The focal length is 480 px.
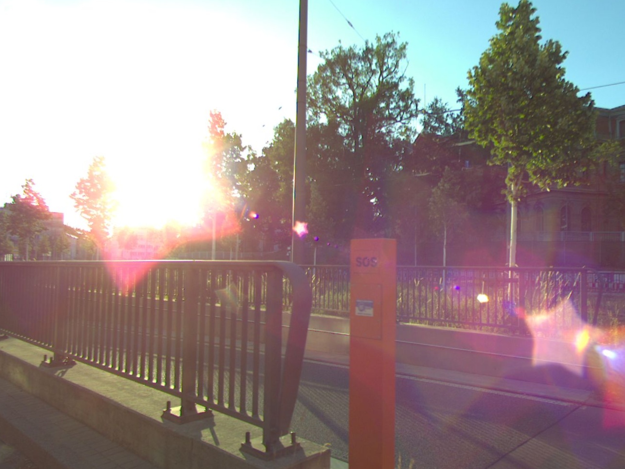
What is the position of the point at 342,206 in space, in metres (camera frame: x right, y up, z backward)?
(2.93, 2.55, -45.78)

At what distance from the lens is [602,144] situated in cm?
811

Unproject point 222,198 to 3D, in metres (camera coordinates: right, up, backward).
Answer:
(-2.90, 1.14, -16.11)

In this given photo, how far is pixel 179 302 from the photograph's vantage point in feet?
45.3

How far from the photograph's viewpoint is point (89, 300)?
4468 mm

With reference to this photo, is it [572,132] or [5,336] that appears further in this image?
[572,132]

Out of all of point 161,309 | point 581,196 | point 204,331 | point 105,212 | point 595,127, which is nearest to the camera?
point 595,127

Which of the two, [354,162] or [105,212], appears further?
[354,162]

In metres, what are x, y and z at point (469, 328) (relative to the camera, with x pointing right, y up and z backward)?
(2.89, -1.67, -8.57)

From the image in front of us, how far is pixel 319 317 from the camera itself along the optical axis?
960cm

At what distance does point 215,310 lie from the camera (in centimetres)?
1215

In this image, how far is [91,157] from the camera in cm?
2316

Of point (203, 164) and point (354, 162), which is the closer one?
point (203, 164)

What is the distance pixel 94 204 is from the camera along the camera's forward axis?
22386 mm

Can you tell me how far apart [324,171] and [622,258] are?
995 inches

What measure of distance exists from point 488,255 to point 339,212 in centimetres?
1423

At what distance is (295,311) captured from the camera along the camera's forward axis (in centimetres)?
1079

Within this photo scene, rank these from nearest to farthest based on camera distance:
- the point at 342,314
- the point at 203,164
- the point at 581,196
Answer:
the point at 342,314, the point at 203,164, the point at 581,196

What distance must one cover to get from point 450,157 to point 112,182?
89.6 ft

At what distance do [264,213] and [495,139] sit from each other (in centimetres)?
6375

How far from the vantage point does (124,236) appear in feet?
179

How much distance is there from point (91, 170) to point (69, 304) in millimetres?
19766

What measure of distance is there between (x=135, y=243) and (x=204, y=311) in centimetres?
4595
